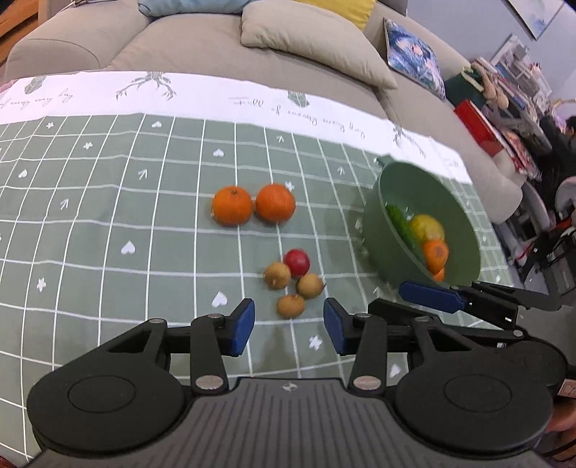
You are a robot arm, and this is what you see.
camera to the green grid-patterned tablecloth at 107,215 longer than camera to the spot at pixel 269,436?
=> yes
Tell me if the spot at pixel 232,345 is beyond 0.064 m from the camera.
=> yes
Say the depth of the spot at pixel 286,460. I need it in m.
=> It's roughly 0.038 m from the lens.
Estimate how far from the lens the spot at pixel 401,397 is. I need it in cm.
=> Estimated at 5.2 cm.
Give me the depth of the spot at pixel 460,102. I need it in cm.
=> Somewhere near 96.9 cm.
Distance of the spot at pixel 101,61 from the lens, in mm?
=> That's 378 mm.
